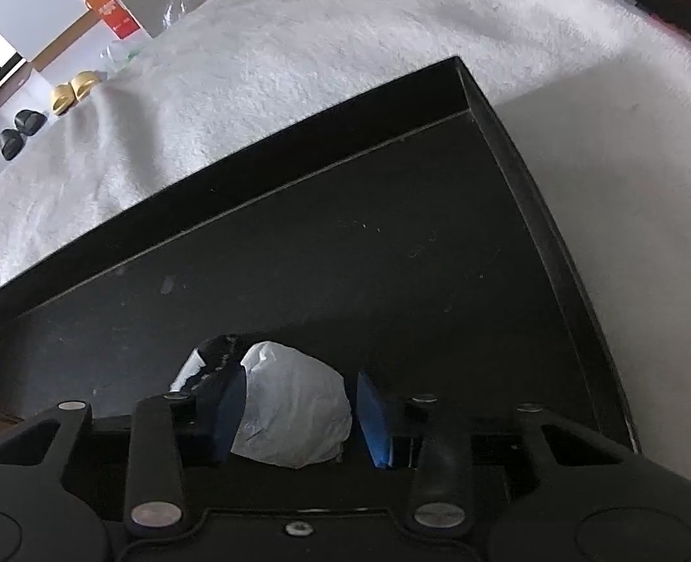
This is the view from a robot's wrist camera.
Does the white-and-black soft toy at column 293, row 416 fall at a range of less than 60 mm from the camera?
no
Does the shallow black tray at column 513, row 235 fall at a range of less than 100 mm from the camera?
no
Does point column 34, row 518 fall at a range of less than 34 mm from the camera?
no
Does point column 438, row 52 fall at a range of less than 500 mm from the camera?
yes
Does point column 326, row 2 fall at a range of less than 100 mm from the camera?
no
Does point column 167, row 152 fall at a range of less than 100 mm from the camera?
no
